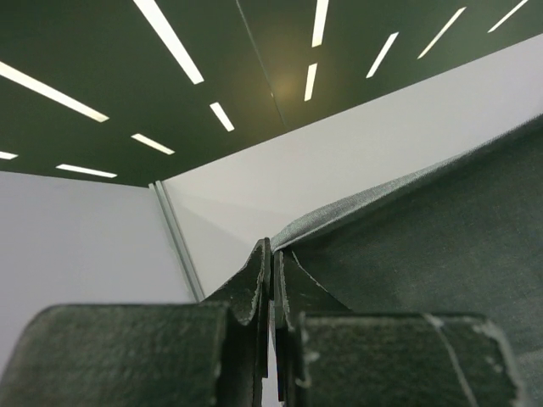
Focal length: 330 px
Measured in 3D, the distance from point 247,256 to point 171,285 is 205 millimetres.
The camera sees point 171,285 at a depth of 809 millimetres.
Seen from the camera, point 248,280 lies at a depth of 95 millimetres.
Measured in 3D, the distance from point 181,298 to point 248,280 is 804 millimetres.
Seen from the camera, point 247,256 lies at a depth of 894 millimetres.
The camera is separated from point 191,294 by 882 millimetres.
